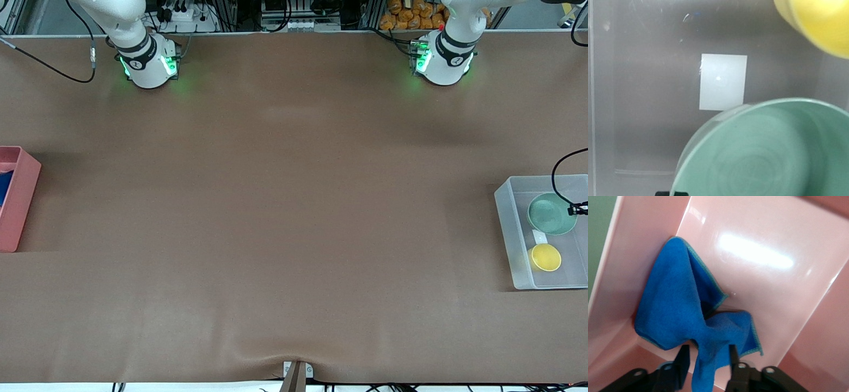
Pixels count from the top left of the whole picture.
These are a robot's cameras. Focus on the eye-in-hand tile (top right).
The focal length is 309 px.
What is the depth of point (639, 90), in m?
0.253
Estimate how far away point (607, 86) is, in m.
0.253
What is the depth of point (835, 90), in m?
0.247
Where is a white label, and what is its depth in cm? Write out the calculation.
Position in the image: (722, 81)
Edge pixels: (699, 82), (745, 82)
Span in pixels = 745 − 699 = 46 px
Real span ≈ 3.6 cm
Depth = focal length × real span / span in pixels = 309 × 3.6 / 46 = 24.2 cm
